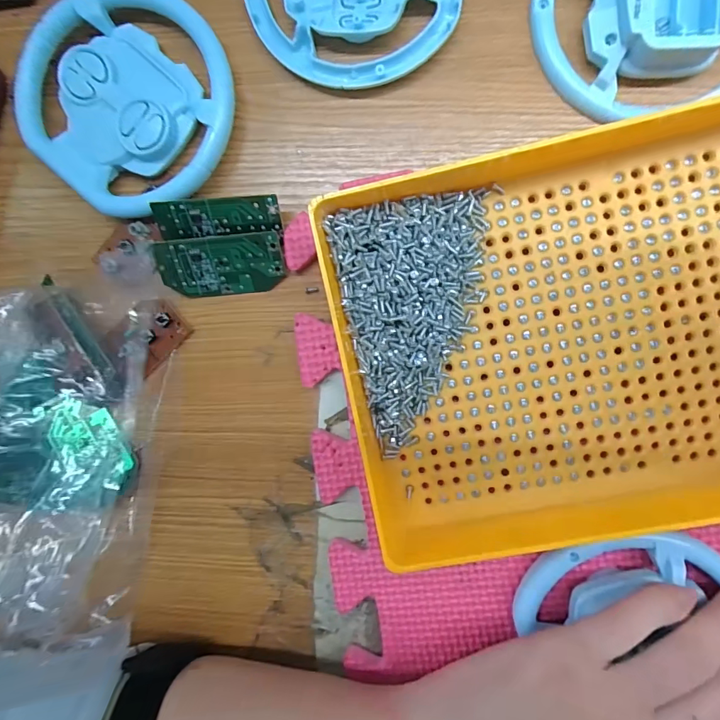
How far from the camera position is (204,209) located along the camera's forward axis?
20.5 cm

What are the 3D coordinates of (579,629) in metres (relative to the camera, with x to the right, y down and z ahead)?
(0.086, 0.105, 0.175)

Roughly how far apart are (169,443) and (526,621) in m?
0.19

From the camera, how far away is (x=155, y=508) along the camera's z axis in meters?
0.23

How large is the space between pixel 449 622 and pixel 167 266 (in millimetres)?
216

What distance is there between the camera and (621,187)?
173 mm

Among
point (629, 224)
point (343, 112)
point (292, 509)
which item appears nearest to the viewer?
point (629, 224)

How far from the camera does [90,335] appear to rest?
219mm

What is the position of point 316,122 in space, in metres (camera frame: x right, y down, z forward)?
(-0.021, -0.115, 0.206)

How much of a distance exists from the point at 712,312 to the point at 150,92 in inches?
10.43

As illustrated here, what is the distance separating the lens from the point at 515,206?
0.592ft

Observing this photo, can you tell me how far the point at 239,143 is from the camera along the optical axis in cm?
21.0

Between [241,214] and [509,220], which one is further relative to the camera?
[241,214]

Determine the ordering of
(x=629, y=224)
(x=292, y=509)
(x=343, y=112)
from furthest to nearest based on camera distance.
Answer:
(x=292, y=509), (x=343, y=112), (x=629, y=224)

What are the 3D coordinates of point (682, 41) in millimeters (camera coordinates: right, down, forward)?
(128, -127, 162)

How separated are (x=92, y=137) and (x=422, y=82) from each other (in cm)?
15.8

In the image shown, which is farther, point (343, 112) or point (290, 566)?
point (290, 566)

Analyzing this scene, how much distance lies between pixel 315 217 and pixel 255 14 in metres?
0.12

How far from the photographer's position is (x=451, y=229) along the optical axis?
179 mm

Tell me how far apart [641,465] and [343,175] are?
18.4 cm

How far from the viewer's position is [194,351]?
0.23 m

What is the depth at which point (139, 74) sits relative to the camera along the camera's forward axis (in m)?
0.20
